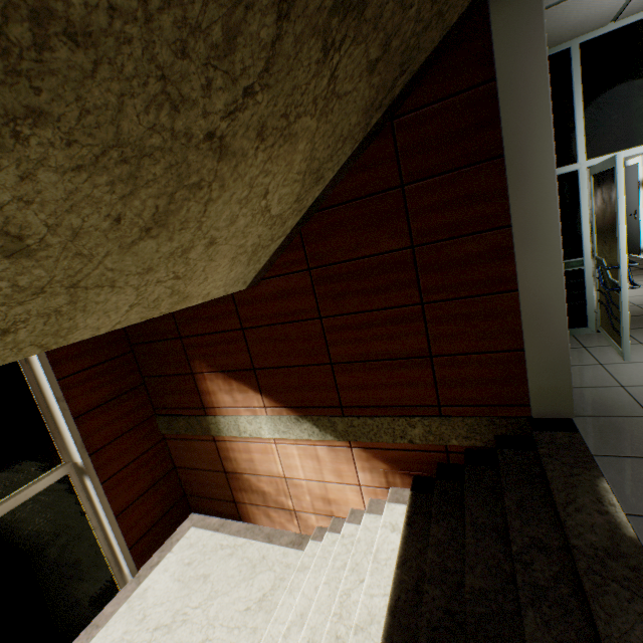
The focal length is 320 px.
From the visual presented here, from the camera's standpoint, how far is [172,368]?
435cm

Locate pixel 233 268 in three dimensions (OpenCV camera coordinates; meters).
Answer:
(-0.72, -0.43, 2.64)

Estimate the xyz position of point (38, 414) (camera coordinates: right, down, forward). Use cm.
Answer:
(-322, 106, 366)

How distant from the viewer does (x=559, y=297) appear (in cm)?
241

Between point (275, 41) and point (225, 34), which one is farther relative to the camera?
point (275, 41)

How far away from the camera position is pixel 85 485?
3930mm

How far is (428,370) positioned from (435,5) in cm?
253

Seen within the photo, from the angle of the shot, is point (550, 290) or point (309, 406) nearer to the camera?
point (550, 290)

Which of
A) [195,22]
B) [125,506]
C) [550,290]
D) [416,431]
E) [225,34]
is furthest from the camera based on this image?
[125,506]

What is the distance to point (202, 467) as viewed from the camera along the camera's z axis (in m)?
4.70

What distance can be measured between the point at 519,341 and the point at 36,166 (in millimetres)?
3041

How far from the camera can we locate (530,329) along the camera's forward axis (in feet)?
8.34

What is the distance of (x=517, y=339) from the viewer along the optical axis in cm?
262

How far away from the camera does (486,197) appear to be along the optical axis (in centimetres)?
244

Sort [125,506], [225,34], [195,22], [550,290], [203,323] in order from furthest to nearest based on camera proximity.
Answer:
[125,506], [203,323], [550,290], [225,34], [195,22]

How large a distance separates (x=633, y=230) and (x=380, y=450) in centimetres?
856

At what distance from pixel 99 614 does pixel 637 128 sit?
8.15 m

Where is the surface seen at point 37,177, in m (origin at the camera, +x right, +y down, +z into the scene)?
(-0.87, -0.44, 0.98)

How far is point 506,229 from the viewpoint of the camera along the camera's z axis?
2447 millimetres

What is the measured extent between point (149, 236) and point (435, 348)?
94.1 inches

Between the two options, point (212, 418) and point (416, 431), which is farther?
point (212, 418)

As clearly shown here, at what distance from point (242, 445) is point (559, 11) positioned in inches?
219

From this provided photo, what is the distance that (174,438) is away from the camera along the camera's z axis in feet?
15.6
